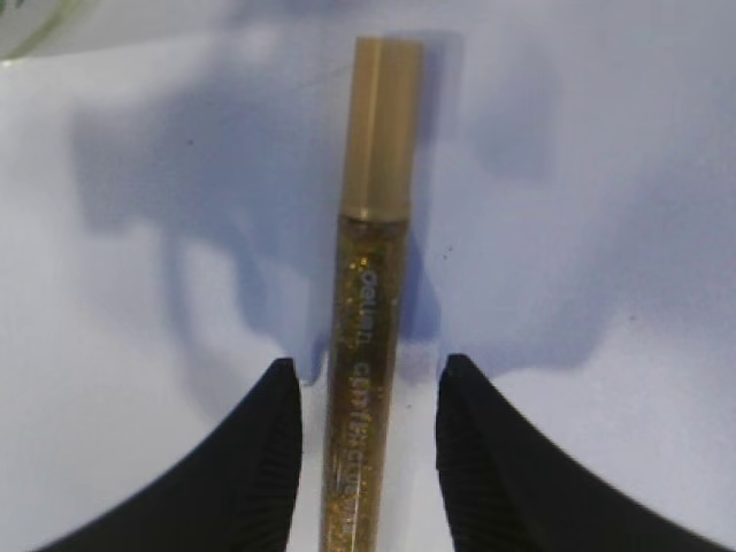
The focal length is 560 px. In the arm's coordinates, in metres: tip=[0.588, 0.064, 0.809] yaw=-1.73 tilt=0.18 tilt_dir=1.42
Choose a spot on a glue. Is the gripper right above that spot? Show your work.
Glue: at (370, 289)
Spot straight below the gripper: (365, 372)
Offset right in the picture ≈ 0.001 m
Offset up in the picture ≈ 0.020 m
Picture right, in the arm's axes = (cos(yaw), sin(yaw)) = (cos(-1.73), sin(-1.73)) = (-0.159, -0.987)
Picture up, in the arm's axes = (-sin(yaw), cos(yaw)) = (0.987, -0.159)
Move = offset right × picture right + offset up × picture up = 0.001 × (-0.159, -0.987) + 0.020 × (0.987, -0.159) = (0.020, -0.004) m
Target = tip + move = (0.588, 0.064) + (0.020, -0.004) = (0.608, 0.060) m
Length of the move = √(0.020² + (-0.004)²) = 0.02040 m
Lined up (within 0.02 m)? 0.02040 ≥ 0.02, so no
